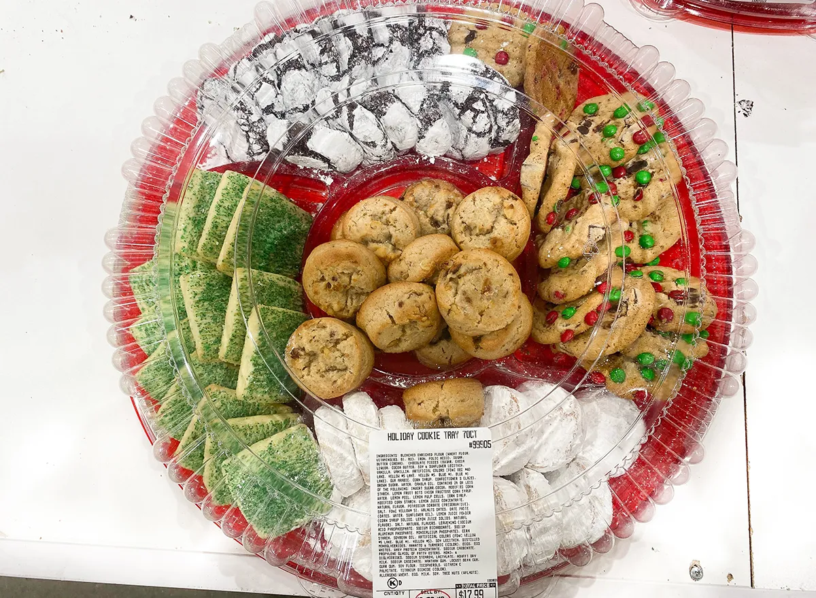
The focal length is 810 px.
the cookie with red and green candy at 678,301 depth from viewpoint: 52.4 cm
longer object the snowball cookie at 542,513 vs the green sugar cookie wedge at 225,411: the green sugar cookie wedge
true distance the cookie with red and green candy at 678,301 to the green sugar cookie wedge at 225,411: 30.0 cm
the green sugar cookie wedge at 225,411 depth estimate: 51.9 cm
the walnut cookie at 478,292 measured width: 5.1 cm
